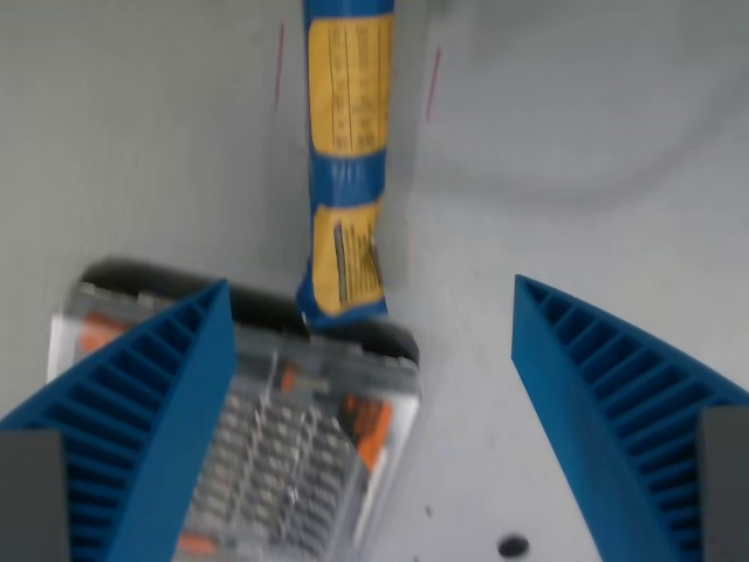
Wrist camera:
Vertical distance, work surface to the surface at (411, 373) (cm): 1.5
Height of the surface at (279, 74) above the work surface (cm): 0.0
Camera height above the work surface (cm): 30.9
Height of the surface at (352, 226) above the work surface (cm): 3.3
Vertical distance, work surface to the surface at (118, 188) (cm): 0.0
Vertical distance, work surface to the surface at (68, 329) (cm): 2.1
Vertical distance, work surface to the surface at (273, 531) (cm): 2.2
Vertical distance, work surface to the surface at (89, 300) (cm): 1.7
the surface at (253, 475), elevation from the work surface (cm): 2.1
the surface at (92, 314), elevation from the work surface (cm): 2.0
